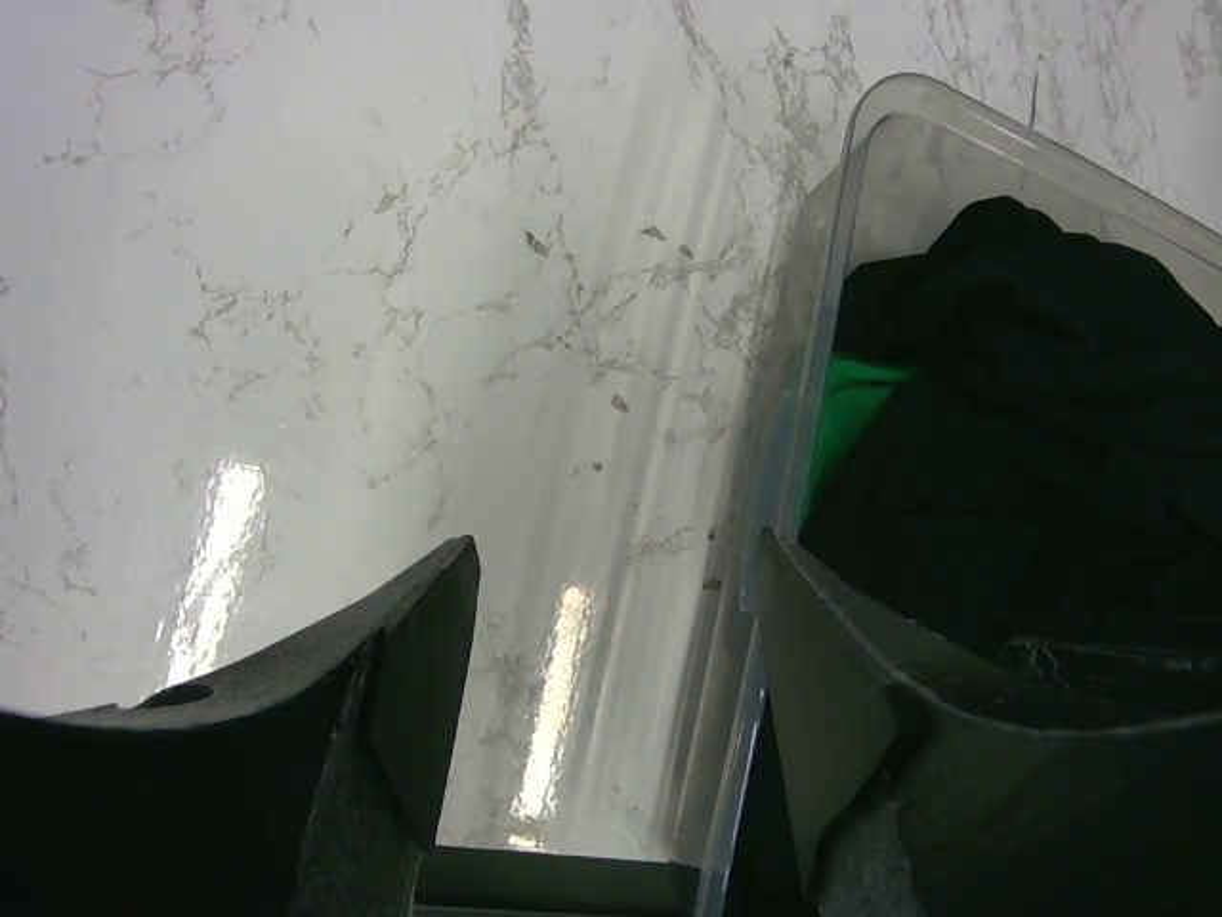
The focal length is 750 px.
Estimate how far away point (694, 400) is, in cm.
38.9
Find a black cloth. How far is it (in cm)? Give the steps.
Position in the image: (1033, 488)
Edge pixels: (1011, 199), (1011, 635)
Apparent span = 635 - 199 = 436 px
Physical span ≈ 22.3 cm
Depth = focal length · physical span / apparent span = 750 · 22.3 / 436 = 38.4 cm
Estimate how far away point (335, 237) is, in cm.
33.2
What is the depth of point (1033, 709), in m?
0.07
